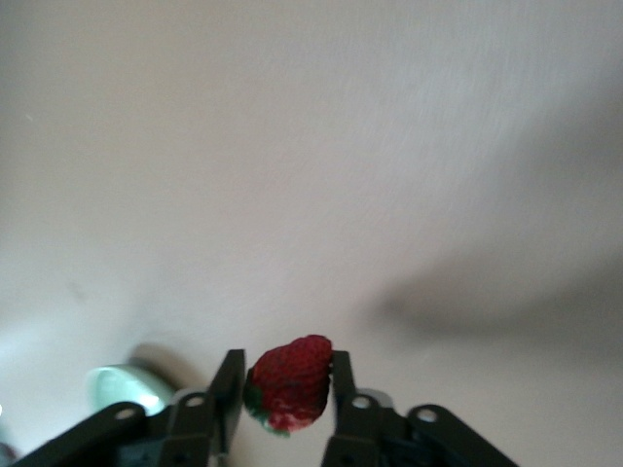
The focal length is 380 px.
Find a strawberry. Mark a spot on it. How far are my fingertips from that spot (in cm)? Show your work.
Where the fingertips would meet: pixel (289, 372), depth ~ 16.4 cm
Strawberry: pixel (286, 386), depth ~ 13.6 cm
Forward = object depth - fingertip depth = 13.6 - 16.4 = -2.8 cm
Right of the fingertips ~ 0.1 cm
Down from the fingertips ~ -0.5 cm
Straight-line distance = sqrt(forward**2 + right**2 + down**2) = sqrt((-2.8)**2 + 0.1**2 + (-0.5)**2) = 2.8 cm
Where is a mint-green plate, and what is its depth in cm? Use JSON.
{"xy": [115, 383], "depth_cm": 41.0}
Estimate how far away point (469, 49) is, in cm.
14.6
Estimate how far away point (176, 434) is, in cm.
9.4
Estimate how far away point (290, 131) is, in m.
0.203
